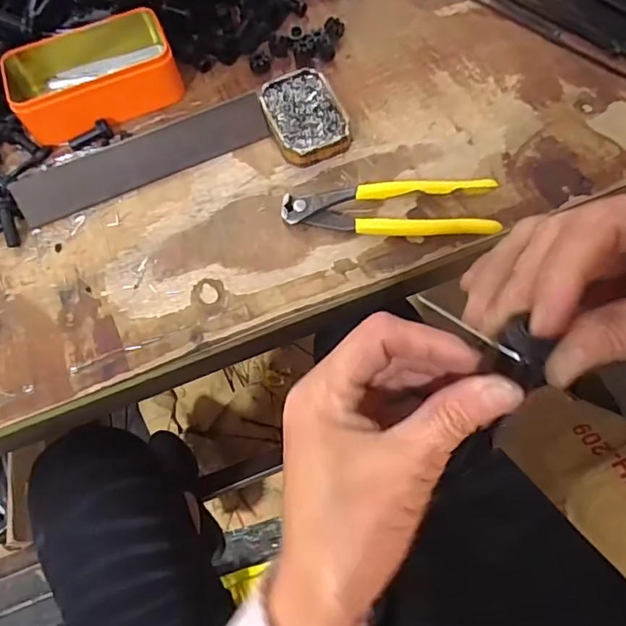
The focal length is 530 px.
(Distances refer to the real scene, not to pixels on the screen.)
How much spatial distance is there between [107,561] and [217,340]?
0.586ft

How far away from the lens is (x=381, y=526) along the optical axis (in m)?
0.20

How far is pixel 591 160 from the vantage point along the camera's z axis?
0.42 m

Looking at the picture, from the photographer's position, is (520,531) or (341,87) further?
(341,87)

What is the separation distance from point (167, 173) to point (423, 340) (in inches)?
12.88

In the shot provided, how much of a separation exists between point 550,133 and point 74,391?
0.43 m

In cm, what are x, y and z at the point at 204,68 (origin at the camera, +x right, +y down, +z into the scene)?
(-10.2, -22.9, 49.5)

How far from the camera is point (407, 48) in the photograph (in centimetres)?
49.6

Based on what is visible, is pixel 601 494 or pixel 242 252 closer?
pixel 242 252

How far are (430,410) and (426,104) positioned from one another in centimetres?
33.8

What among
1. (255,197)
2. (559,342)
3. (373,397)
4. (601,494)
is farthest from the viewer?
(601,494)

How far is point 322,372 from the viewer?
0.22 m

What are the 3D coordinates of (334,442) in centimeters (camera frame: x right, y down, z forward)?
(0.9, 5.2, 21.3)

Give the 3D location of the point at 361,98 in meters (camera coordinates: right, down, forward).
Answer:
(0.043, -0.192, 0.473)

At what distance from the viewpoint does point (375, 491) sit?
8.02 inches

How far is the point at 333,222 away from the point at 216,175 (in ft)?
0.37

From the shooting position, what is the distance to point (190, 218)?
43.8 cm

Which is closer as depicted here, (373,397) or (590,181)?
(373,397)

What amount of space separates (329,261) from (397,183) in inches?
3.29

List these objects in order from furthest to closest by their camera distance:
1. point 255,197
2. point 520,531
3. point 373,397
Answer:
point 255,197 → point 520,531 → point 373,397

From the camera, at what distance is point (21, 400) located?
0.38 metres

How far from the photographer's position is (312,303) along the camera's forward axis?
39.8cm

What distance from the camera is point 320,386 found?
21.7cm
